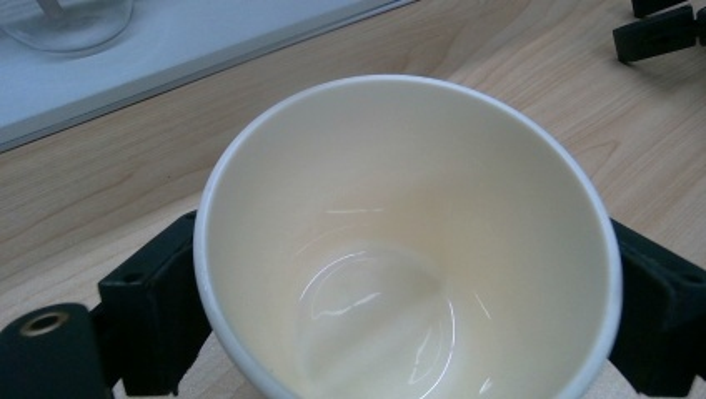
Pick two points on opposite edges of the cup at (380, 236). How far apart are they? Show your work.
True size: about 7.9 cm
Edges: (195, 236), (615, 236)
Size in pixels = 615 - 195 = 420 px
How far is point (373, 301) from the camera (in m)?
0.12
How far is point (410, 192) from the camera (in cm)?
10.7
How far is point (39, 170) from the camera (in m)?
0.19
